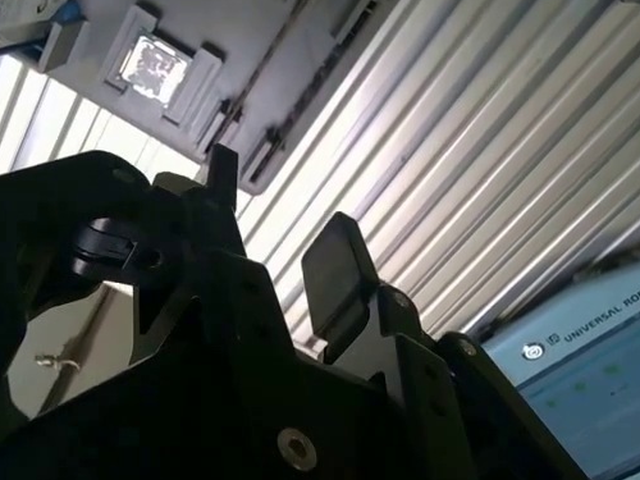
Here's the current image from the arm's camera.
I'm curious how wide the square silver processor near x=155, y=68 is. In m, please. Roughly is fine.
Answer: The square silver processor near x=155, y=68: about 0.04 metres.
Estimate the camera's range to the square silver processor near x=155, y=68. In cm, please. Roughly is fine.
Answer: Somewhere near 32 centimetres.
